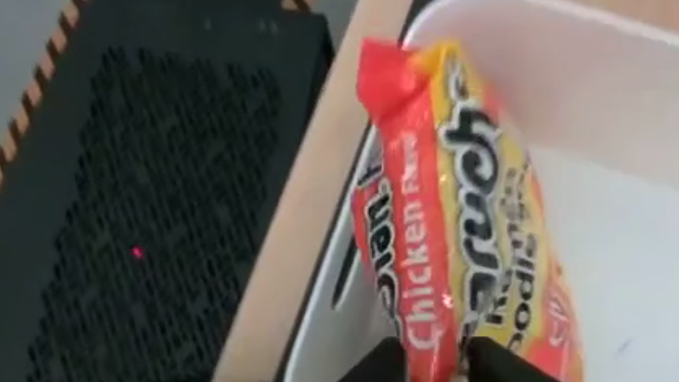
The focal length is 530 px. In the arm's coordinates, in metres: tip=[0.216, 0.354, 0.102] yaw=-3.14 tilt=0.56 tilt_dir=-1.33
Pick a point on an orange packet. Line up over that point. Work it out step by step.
Orange packet: at (467, 265)
Spot straight below the gripper: (435, 361)
Offset right in the image: about 0.007 m
Offset up in the image: about 0.018 m
Image right, in the arm's axes = (cos(yaw), sin(yaw)) = (cos(-3.14), sin(-3.14)) = (-1.000, -0.002)
Image up, in the arm's axes = (-sin(yaw), cos(yaw)) = (0.002, -1.000)
Move = offset right * image right + offset up * image up = 0.007 * (-1.000, -0.002) + 0.018 * (0.002, -1.000) = (-0.007, -0.018) m
New position = tip + move = (0.216, 0.354) + (-0.007, -0.018) = (0.209, 0.336) m
Length of the move = sqrt((-0.007)^2 + (-0.018)^2) = 0.019 m
Lined up already (within 0.02 m)? 0.019 < 0.02, so yes
